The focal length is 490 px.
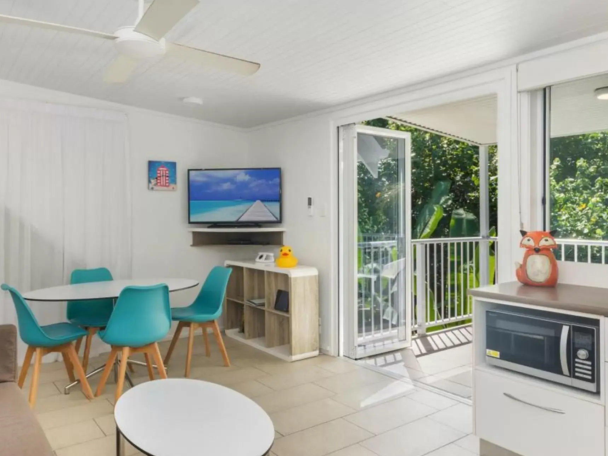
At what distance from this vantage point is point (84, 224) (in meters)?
4.32

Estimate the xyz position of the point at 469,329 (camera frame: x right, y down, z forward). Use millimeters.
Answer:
(1797, 1092, 5537)

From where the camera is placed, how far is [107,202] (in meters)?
4.45

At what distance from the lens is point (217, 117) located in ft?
16.2

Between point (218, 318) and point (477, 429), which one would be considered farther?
point (218, 318)

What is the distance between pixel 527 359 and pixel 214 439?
1558 millimetres

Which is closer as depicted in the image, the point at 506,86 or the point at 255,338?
the point at 506,86

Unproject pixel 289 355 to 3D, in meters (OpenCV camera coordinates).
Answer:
(-0.14, 1.11, 4.40)

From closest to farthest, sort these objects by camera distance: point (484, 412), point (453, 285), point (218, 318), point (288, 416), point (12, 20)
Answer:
point (12, 20) → point (484, 412) → point (288, 416) → point (218, 318) → point (453, 285)

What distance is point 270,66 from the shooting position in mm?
3219

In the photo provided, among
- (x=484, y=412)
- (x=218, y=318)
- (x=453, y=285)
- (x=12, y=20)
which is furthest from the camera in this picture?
(x=453, y=285)

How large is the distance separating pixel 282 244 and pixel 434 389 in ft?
6.61

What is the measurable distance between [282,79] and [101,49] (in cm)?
124

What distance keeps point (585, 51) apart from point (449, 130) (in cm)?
249

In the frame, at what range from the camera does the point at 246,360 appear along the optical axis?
14.2 feet

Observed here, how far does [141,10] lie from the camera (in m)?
2.12

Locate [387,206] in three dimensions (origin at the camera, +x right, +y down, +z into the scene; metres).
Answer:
(0.77, -0.21, 4.67)

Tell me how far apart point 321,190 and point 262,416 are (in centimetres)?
265

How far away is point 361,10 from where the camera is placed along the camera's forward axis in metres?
2.34

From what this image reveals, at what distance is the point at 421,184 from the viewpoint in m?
6.66

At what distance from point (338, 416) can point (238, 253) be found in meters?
2.56

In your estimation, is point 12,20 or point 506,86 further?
point 506,86

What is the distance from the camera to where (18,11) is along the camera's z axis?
97.3 inches
